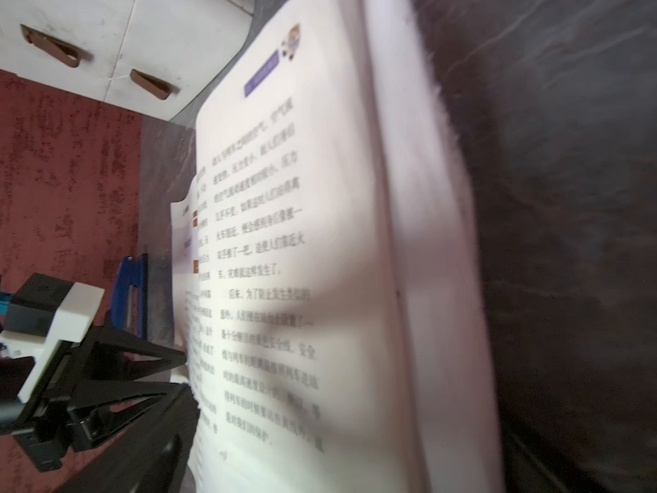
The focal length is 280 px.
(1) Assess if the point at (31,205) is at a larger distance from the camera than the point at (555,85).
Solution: yes
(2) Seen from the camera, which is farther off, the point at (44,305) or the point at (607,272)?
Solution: the point at (44,305)
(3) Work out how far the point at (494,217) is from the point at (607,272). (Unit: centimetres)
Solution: 3.1 cm
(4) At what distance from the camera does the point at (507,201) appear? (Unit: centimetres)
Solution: 9.2 cm
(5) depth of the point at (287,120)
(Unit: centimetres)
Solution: 9.8 cm
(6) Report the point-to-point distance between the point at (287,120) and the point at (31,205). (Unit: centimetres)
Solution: 66.0 cm
